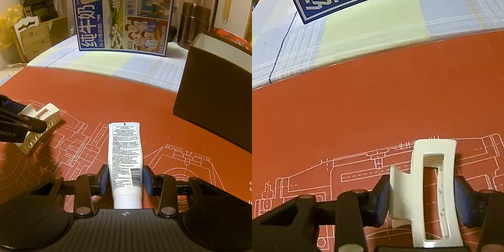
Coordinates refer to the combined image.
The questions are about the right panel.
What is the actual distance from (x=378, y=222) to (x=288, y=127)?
18.5 cm

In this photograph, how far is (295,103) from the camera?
0.28 metres

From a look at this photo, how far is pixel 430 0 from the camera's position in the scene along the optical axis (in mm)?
324

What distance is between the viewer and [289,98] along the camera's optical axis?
11.10 inches

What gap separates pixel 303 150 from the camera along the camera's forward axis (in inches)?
9.23

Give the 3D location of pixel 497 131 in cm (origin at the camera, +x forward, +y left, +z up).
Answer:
(19.2, -10.3, -0.6)

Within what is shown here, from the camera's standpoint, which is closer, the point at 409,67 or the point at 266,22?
the point at 409,67

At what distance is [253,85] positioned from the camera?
0.32 meters

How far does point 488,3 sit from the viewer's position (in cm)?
29.4

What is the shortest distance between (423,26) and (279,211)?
0.913ft

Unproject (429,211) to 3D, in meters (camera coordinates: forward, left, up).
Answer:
(0.161, -0.034, -0.060)

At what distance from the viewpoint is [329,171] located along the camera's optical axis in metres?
0.21

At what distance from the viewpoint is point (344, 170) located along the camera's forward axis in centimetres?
21.2

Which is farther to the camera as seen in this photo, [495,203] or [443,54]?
[443,54]

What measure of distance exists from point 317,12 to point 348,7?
0.05 m

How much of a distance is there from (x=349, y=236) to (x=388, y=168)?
13.1cm

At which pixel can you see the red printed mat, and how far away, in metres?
(397,110), 0.232 metres

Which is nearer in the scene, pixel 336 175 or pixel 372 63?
pixel 336 175
